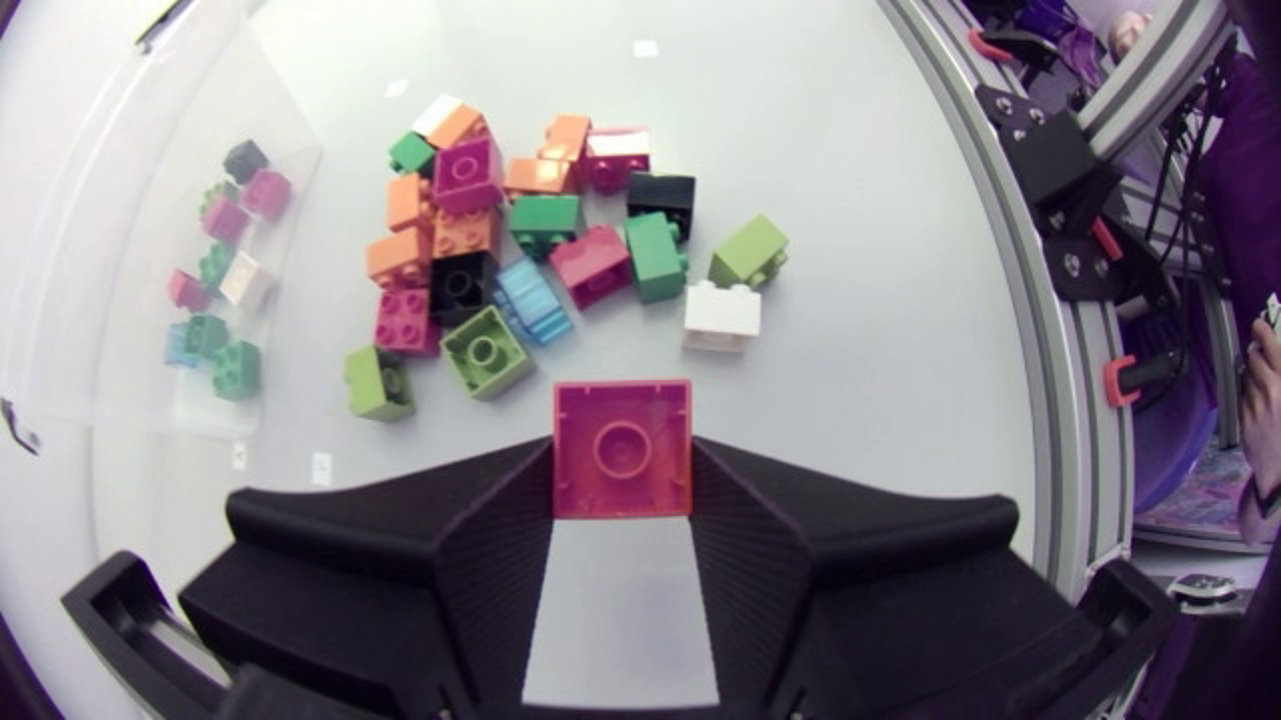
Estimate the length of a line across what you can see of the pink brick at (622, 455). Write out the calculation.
True size ≈ 3.0 cm
Edge pixels: (622, 383), (622, 517)
Apparent size = 517 - 383 = 134 px
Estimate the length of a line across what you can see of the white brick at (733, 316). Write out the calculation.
True size ≈ 3.1 cm
Edge pixels: (687, 313), (759, 319)
Apparent size = √((759 - 687)² + (319 - 313)²) = 72 px
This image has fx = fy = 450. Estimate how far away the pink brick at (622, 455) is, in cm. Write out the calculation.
Distance = focal length · true size / apparent size = 450 · 3.0 / 134 = 10.1 cm
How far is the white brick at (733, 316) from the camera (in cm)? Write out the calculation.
Distance = focal length · true size / apparent size = 450 · 3.1 / 72 = 19.4 cm
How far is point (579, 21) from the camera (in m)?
0.30
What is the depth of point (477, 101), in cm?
27.7
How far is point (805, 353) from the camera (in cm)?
21.0
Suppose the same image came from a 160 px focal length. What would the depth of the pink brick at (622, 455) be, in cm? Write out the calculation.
Distance = focal length · true size / apparent size = 160 · 3.0 / 134 = 3.6 cm
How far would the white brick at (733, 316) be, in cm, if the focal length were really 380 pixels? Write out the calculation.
Distance = focal length · true size / apparent size = 380 · 3.1 / 72 = 16.4 cm
